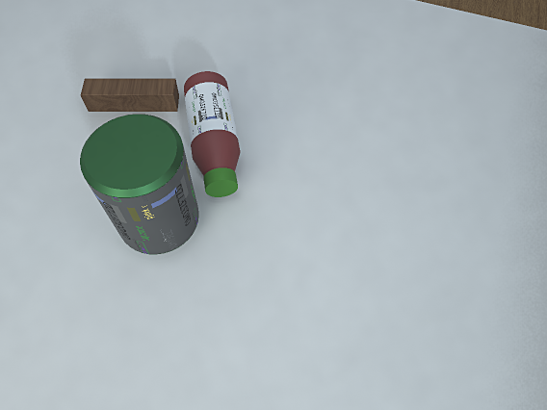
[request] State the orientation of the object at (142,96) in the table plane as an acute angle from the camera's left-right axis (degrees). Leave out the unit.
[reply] 1
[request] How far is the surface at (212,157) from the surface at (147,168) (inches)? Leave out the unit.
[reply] 4
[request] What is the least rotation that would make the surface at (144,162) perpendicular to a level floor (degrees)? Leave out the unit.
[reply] 90
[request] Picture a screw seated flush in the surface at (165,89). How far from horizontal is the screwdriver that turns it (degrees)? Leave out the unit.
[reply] 88
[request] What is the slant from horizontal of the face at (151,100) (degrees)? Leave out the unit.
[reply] 89
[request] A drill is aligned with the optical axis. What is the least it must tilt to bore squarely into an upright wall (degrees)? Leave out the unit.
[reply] 61
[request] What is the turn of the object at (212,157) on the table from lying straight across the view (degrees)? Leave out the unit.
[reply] 79
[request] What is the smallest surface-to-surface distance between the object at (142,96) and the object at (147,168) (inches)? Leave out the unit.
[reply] 4
